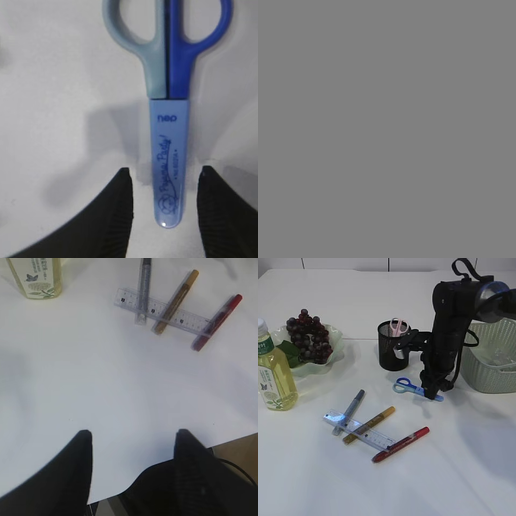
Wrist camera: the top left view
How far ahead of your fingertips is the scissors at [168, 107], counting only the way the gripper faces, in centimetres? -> Roughly 1.1cm.
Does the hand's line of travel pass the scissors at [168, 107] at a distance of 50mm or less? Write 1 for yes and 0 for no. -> 1
